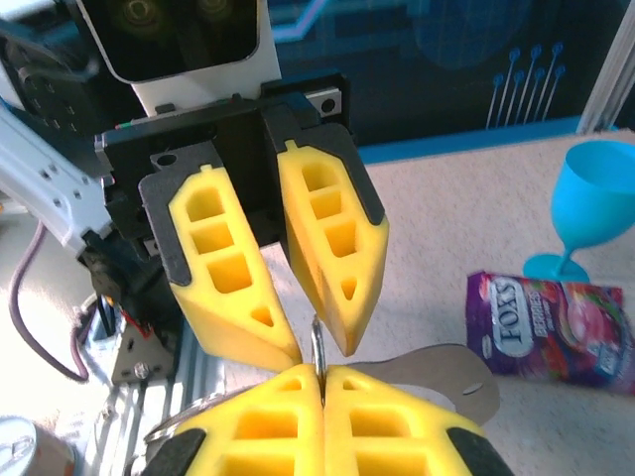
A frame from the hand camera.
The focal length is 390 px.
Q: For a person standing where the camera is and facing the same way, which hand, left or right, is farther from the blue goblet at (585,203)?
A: left
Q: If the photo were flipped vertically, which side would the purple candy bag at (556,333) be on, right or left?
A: right
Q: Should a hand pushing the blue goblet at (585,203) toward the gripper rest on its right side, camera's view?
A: yes
